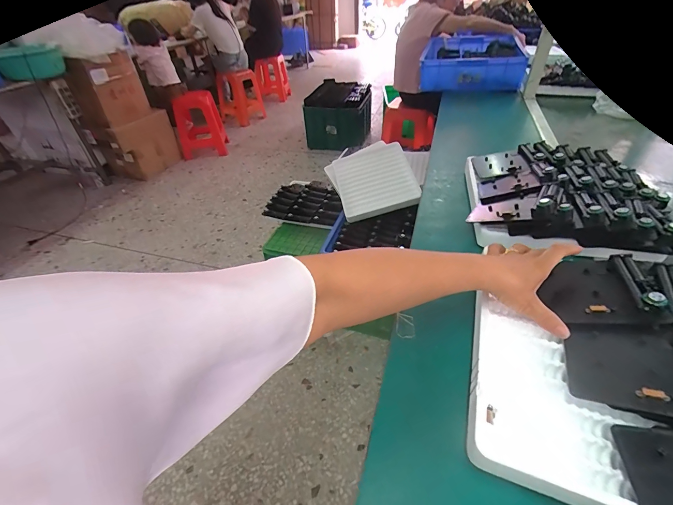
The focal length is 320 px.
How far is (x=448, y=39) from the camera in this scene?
162.6 cm

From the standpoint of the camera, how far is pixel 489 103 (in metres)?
1.296

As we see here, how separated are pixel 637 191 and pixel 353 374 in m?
0.959

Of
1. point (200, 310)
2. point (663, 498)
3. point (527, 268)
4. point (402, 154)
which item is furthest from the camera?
point (402, 154)

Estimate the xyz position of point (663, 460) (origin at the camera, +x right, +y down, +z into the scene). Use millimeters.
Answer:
(286, 182, 281)

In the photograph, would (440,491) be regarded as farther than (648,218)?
No

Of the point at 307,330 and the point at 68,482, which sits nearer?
the point at 68,482

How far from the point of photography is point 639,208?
518mm

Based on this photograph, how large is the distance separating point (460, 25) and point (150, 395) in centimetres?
199.0

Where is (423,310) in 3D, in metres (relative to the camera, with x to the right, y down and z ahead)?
(0.126, 0.084, 0.467)

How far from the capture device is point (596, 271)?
44.3cm

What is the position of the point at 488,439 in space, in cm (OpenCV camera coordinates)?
(14.5, 17.9, 30.8)

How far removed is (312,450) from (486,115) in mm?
1411

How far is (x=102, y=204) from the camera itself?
2339 millimetres

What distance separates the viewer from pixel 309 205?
134.7 centimetres

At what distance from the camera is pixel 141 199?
2375mm

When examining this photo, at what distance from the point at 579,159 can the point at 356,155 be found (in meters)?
0.805

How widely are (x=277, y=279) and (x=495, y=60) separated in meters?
1.361

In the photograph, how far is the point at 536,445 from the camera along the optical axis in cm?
31.2

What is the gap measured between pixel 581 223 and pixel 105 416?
0.611m

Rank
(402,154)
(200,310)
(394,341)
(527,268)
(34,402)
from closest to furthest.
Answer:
1. (34,402)
2. (200,310)
3. (527,268)
4. (394,341)
5. (402,154)

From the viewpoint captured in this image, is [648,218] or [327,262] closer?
[327,262]

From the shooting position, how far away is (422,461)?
328 mm
